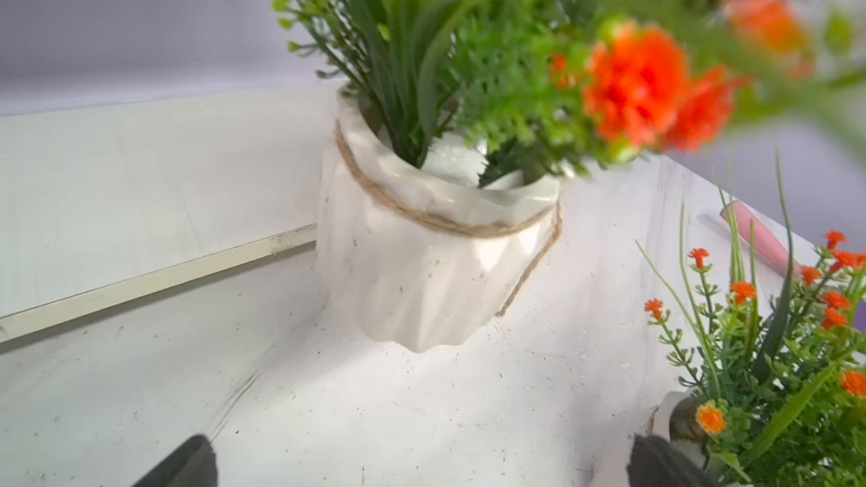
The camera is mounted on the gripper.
how far is the ceramic pot near [422, 281] off the gripper centerline, left or right (cm)?

left 0.4

After going 10 cm forward, am I still short of the ceramic pot near [422, 281]? (yes/no)

No.

In the end effector frame, what up/down move lines me up with the ceramic pot near [422, 281] (cm)?

up 0.2

